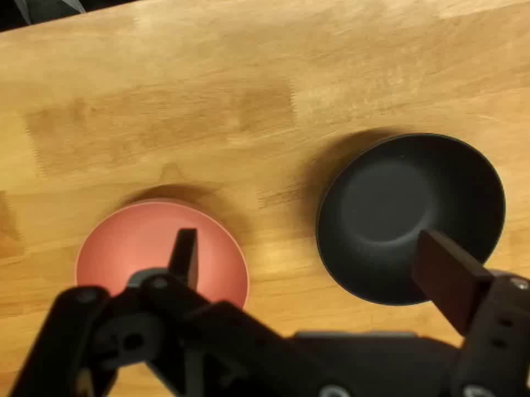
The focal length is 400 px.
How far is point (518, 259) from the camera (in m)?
0.458
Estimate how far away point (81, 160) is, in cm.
42.6
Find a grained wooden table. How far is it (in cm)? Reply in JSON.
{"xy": [206, 111], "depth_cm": 40.9}
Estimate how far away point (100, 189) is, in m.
0.437
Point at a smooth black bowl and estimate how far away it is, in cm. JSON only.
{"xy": [400, 209], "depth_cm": 43.2}
